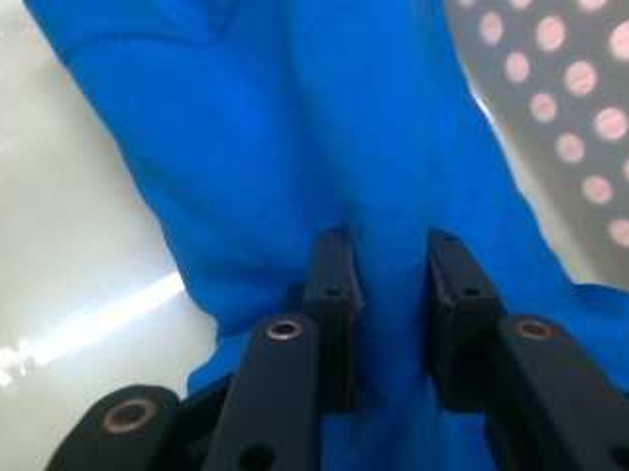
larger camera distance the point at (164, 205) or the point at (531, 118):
the point at (531, 118)
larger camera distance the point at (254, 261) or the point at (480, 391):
the point at (254, 261)
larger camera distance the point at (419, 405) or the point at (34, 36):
the point at (34, 36)
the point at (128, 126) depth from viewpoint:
0.10 m
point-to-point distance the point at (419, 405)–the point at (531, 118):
0.10 m
